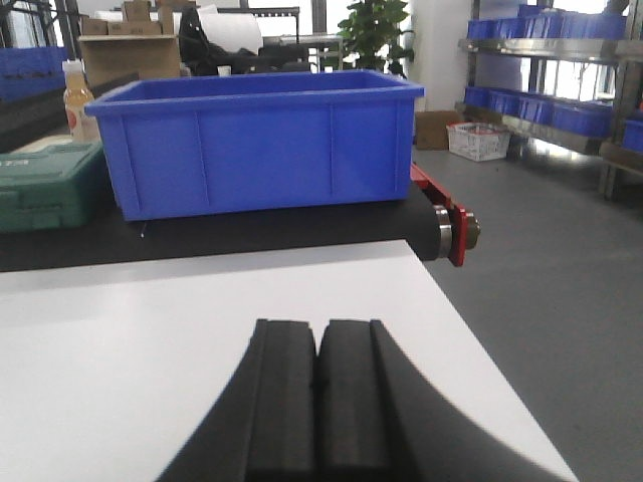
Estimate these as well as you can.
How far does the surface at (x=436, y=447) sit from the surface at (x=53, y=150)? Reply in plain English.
Estimated: 94.3 cm.
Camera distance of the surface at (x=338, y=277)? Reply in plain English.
About 63.9 cm from the camera.
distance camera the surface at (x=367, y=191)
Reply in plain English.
76.4 cm from the camera.
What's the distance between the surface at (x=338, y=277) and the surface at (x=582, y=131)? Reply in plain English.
Looks like 294.2 cm.
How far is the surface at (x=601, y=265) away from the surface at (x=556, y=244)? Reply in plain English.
It comes to 26.0 cm.
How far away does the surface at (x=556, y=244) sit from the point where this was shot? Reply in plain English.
I'd say 247.2 cm.
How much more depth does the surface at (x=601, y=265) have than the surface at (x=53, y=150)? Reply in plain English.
It's 137.5 cm deeper.
